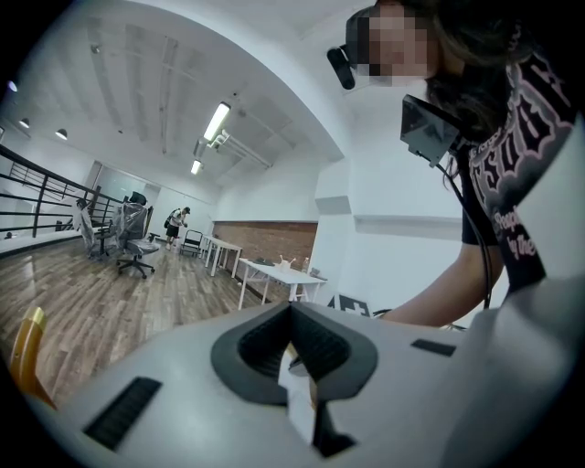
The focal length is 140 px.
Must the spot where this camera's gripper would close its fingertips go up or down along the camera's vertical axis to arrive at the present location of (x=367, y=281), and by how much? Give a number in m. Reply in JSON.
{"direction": "down", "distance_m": 0.423}

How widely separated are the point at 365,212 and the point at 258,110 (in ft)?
8.698

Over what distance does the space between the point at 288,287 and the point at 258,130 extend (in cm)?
318.3

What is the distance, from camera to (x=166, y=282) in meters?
1.638

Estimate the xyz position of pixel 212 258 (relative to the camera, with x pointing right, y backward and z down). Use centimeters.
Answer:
(-256.7, -418.7, 81.1)

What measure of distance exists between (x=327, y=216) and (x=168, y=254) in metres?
4.175

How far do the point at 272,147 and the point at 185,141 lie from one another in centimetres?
309.6

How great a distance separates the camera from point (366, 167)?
1369 millimetres

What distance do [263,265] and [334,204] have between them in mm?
1000

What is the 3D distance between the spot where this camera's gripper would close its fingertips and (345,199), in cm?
138.1

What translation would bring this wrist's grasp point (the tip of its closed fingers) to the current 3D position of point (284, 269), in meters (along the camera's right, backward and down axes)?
(-0.058, -1.154, 0.279)

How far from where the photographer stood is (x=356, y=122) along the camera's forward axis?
1587mm

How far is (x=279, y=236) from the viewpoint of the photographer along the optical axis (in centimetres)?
236.4

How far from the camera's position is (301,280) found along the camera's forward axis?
3.741 ft

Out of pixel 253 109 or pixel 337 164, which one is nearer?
pixel 337 164

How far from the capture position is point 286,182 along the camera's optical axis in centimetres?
241.8

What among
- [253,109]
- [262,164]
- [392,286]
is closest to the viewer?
[392,286]

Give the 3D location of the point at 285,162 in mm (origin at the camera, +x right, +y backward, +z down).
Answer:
(-91, -2644, -1473)

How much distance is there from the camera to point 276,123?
7.594 feet

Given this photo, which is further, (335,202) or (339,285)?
(335,202)

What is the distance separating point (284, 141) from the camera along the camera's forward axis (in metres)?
2.482

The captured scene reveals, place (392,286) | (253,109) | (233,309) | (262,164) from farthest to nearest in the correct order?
1. (262,164)
2. (253,109)
3. (233,309)
4. (392,286)

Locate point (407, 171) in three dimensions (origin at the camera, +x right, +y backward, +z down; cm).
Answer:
(115.5, -104.9, -61.7)

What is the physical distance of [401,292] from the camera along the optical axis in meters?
0.995

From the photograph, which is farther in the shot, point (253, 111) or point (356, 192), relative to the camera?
point (253, 111)

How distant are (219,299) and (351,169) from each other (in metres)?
2.454

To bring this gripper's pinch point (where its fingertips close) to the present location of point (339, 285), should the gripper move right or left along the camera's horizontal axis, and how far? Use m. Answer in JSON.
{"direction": "right", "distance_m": 0.480}
